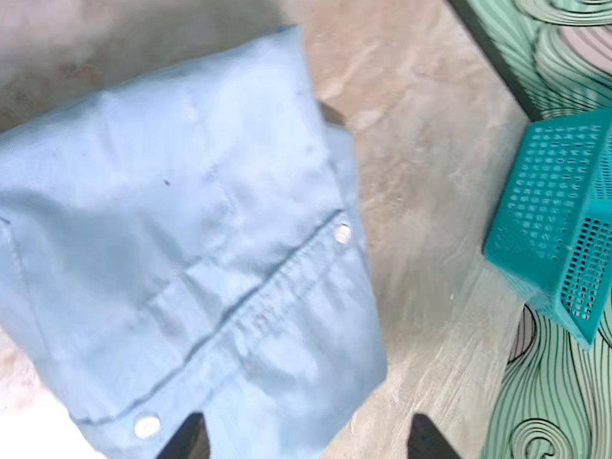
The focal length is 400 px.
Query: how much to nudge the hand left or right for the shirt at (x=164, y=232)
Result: left by 0.067 m
